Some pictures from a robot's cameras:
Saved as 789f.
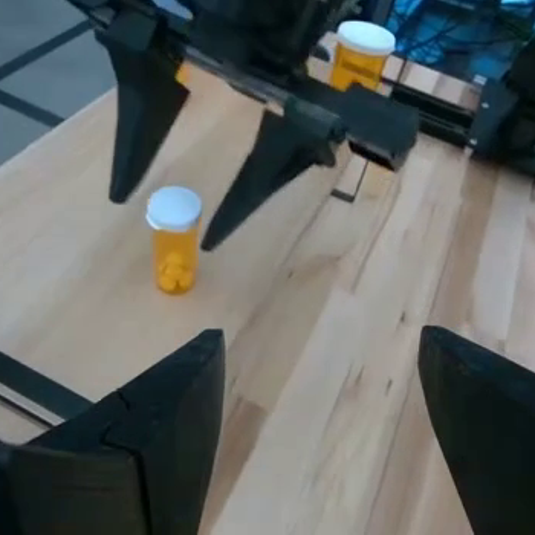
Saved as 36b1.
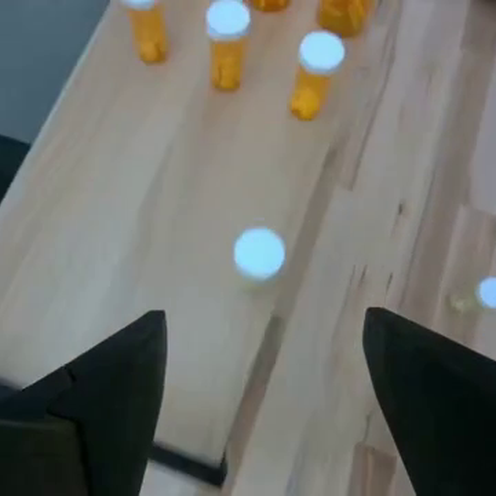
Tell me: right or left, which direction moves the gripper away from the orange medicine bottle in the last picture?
right

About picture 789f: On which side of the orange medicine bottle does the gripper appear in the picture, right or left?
right

